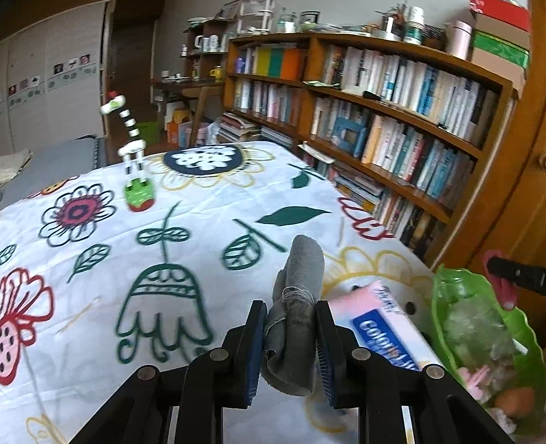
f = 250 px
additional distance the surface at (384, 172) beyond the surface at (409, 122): 181 millimetres
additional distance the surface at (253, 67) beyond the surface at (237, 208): 1039 millimetres
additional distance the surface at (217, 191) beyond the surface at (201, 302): 151 millimetres
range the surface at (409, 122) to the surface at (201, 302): 819 millimetres
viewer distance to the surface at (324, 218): 350 millimetres
